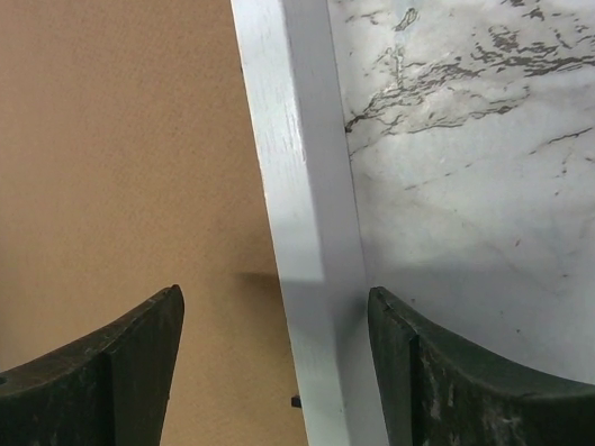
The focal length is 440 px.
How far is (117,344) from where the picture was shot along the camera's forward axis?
9.5cm

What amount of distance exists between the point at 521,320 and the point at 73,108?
209 millimetres

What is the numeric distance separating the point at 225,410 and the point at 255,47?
0.152 meters

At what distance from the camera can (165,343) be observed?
0.427 ft

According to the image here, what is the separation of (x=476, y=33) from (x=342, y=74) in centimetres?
4.1

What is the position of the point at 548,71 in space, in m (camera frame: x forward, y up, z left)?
(0.111, 0.038, -0.063)

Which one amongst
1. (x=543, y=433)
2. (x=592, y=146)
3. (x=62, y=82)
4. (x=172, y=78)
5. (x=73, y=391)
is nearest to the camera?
(x=543, y=433)

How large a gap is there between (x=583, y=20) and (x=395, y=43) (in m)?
0.047

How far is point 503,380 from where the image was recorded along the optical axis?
0.070 m

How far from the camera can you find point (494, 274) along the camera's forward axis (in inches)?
5.07

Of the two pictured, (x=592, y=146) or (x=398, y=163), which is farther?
(x=398, y=163)

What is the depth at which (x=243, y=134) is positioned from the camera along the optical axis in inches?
6.28

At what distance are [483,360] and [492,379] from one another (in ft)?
0.041

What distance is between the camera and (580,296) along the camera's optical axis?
11.7 centimetres

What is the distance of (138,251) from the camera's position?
20.5cm

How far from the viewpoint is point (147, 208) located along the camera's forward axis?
0.195 metres

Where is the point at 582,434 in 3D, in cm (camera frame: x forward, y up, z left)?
(4.4, -2.2, -2.9)

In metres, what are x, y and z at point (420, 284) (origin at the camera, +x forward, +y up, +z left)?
(0.142, -0.020, -0.040)

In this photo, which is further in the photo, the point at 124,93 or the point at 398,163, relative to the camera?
the point at 124,93

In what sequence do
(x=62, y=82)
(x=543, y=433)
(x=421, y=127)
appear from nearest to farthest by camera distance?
(x=543, y=433) → (x=421, y=127) → (x=62, y=82)

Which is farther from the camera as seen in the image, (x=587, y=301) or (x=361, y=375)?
(x=361, y=375)

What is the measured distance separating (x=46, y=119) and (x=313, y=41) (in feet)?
0.529

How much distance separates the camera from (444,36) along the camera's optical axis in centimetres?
12.3
